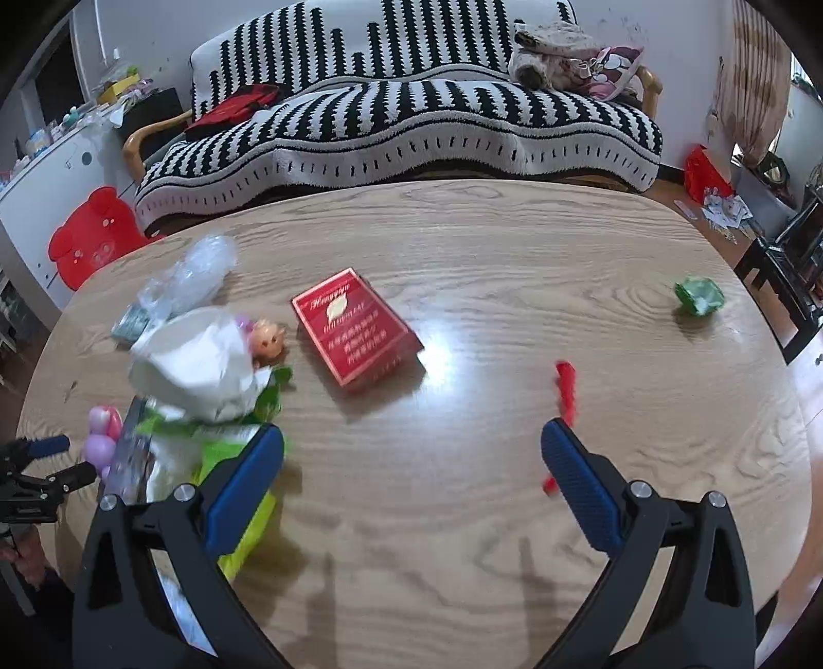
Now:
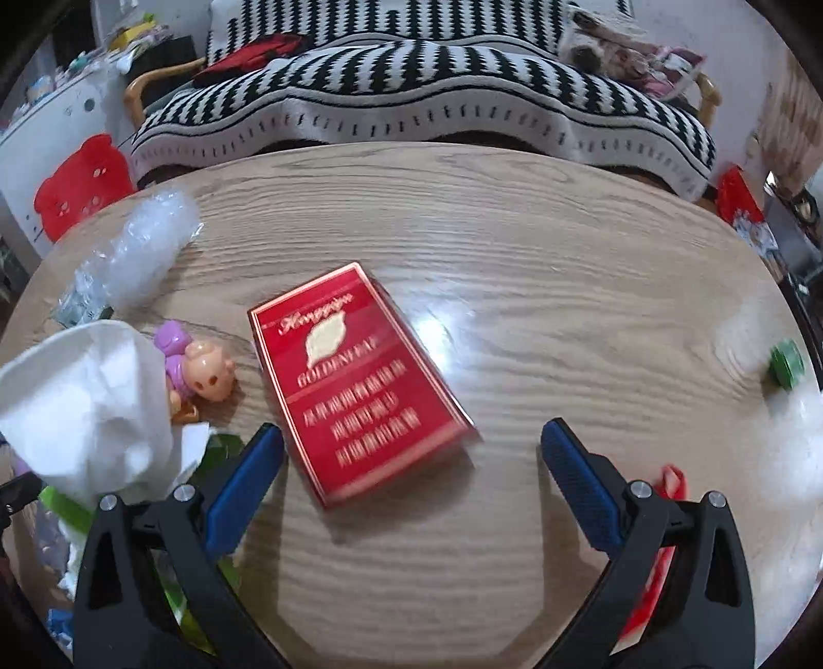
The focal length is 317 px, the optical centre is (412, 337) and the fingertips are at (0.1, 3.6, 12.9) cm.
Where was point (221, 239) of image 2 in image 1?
[256, 266]
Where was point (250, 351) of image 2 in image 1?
[290, 328]
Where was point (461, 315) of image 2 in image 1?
[432, 293]
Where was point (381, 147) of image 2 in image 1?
[365, 190]
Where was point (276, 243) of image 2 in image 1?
[299, 264]
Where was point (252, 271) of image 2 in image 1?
[285, 284]
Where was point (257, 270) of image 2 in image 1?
[288, 283]
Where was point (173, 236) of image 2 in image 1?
[222, 265]
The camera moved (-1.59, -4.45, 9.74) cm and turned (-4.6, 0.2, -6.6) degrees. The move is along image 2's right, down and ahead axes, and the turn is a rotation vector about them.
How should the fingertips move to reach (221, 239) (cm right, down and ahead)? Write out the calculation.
Same point in image 1: (256, 266)
Lens distortion: too large to triangulate
Estimated depth ≈ 19.1 cm
Right of the camera ≈ -13.8 cm
Down from the camera ≈ -7.1 cm
Offset = (right, down, depth) - fingertips = (-13.8, -7.1, 19.1) - (0.1, 3.6, 12.9) = (-13.9, -10.7, 6.2) cm
Is that point where the fingertips would close? no
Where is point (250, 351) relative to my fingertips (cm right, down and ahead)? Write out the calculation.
Same point in image 1: (290, 328)
Lens distortion: small
Without the rotation = (290, 328) rotated by (4.6, -0.2, 6.6) degrees = (291, 288)
Shift in y = 288 - 351 = -63 px
Pixels from centre = 288 - 337 = -49 px
Depth = (focal length × move down - pixels from centre × move ahead) / shift = (317 × (-4.45) - (-49) × 9.74) / (-63) = (-1410.65 - (-477.26)) / (-63) = -933.39 / (-63) = 14.8 cm
Right of the camera ≈ -8.4 cm
Down from the camera ≈ 0.8 cm
Offset = (right, down, depth) - fingertips = (-8.4, 0.8, 14.8) - (0.1, 3.6, 12.9) = (-8.5, -2.8, 1.9) cm
Is that point where the fingertips would close? no
